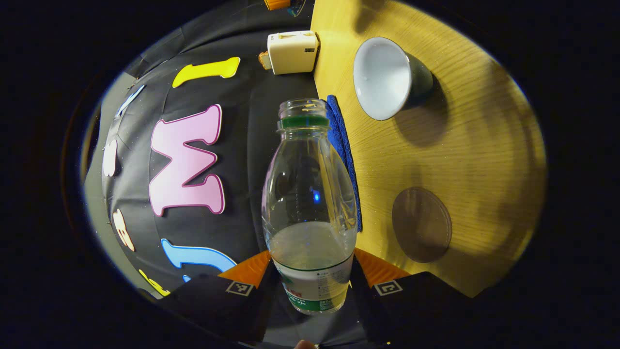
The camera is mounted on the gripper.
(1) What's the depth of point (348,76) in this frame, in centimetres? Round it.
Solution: Looks like 23 cm.
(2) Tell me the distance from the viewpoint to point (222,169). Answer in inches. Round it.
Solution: The depth is 15 in.
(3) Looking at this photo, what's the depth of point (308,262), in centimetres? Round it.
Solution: It's 8 cm away.
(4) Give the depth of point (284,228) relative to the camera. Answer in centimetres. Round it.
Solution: Roughly 8 cm from the viewpoint.
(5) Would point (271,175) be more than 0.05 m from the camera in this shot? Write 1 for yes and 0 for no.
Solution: 1
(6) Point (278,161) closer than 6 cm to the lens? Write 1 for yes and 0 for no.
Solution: 0
